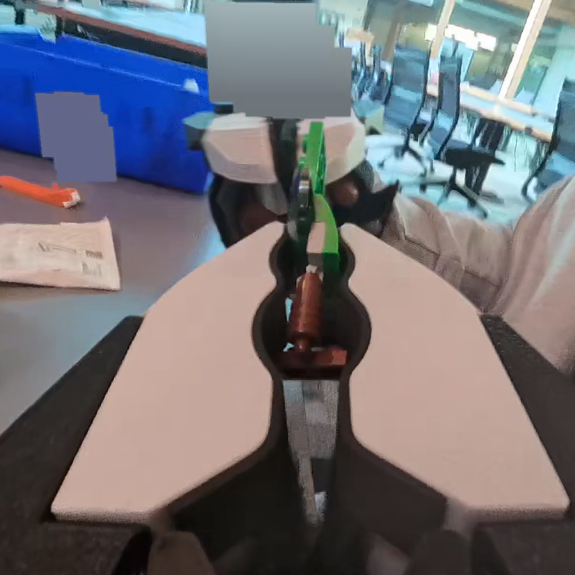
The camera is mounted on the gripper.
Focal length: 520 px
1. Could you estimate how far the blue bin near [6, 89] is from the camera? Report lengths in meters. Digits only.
0.50
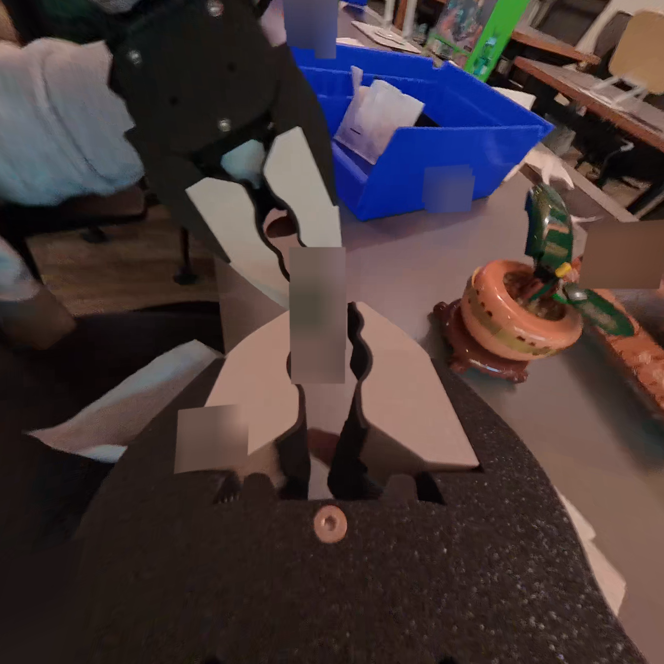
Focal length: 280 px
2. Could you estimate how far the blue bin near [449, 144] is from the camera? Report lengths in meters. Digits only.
0.28
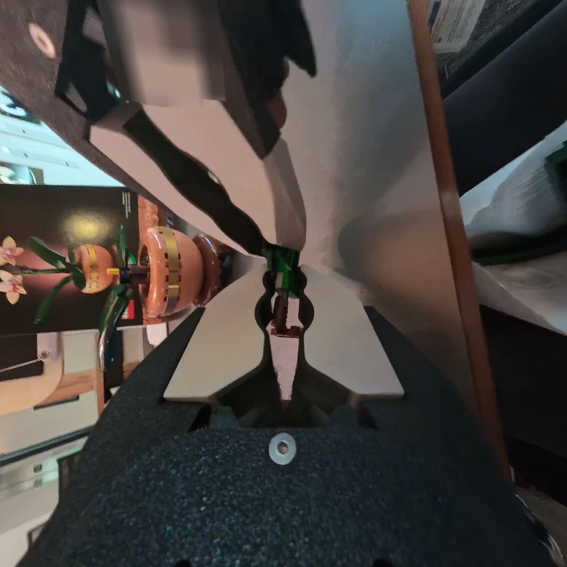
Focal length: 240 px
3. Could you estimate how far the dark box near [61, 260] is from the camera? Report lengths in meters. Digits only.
0.30
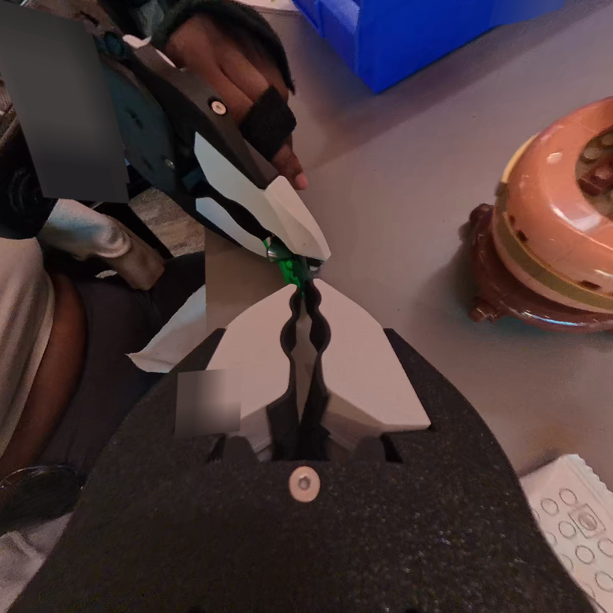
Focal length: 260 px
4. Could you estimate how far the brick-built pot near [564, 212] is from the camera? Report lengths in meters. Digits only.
0.08
